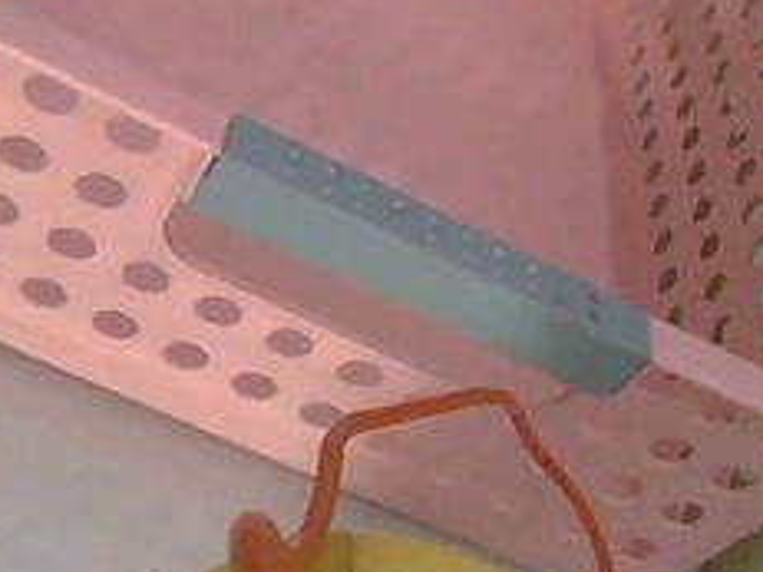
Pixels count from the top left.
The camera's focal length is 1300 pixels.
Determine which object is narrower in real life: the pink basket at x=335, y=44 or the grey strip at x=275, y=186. The grey strip
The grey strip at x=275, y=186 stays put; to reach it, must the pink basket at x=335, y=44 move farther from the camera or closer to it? Closer
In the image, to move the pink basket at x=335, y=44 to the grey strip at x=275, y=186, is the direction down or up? Down
